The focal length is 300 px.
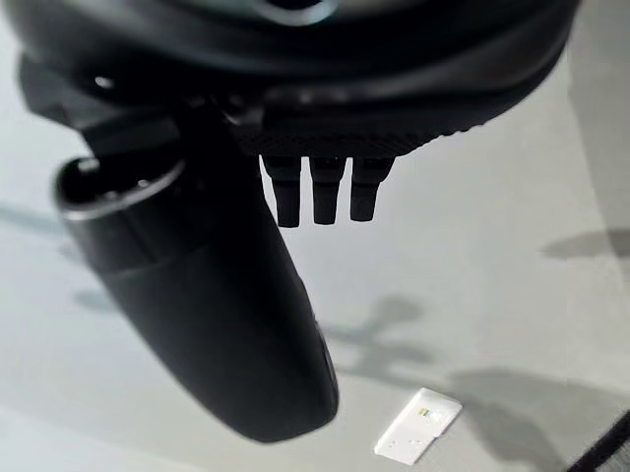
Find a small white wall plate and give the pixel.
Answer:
(418, 426)

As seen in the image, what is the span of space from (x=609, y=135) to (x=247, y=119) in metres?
0.46

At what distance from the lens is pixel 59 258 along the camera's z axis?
1.295 ft

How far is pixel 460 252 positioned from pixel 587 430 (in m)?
0.42

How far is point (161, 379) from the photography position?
1.497 ft

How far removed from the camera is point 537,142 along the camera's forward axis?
1.114 ft

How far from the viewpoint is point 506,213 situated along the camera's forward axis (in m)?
0.37

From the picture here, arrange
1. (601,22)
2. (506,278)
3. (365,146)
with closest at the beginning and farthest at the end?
1. (365,146)
2. (601,22)
3. (506,278)

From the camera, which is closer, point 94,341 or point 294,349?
point 294,349

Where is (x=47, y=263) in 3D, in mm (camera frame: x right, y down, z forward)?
(-358, 23, 398)

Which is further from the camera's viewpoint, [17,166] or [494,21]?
[17,166]

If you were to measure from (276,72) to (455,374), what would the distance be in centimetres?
51.9

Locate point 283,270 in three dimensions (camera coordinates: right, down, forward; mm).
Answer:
(-8, 6, 71)

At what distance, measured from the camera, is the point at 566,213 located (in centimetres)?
36.7

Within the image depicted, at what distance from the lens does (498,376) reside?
0.46m

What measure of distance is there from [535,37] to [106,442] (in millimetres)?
671

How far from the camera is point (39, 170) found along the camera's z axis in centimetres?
35.7

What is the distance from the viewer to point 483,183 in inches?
14.11
